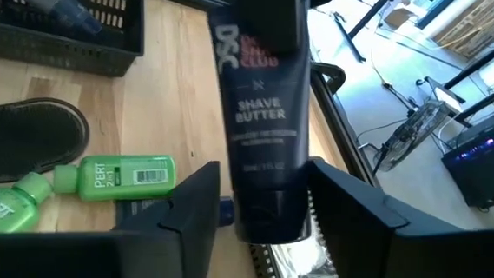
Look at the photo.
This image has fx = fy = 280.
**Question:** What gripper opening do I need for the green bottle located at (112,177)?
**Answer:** Just about 37 mm.

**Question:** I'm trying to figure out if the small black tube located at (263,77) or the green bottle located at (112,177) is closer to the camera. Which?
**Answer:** The small black tube is the nearer one.

